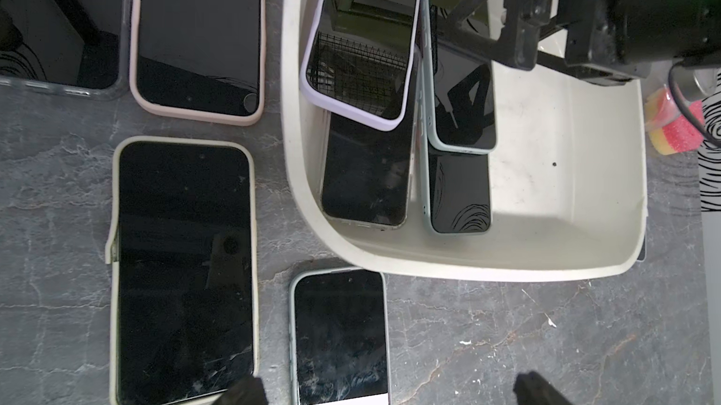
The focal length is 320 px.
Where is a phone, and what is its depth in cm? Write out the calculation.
Position in the image: (339, 308)
Edge pixels: (291, 379), (388, 375)
Size in the image = sqrt((388 - 291)^2 + (379 - 375)^2) = 97 px
Real size: about 7.4 cm
Distance from the camera = focal length * real size / size in the image = 320 * 7.4 / 97 = 24.4 cm
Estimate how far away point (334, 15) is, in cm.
22.5
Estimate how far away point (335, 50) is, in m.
0.219
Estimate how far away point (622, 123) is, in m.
0.340
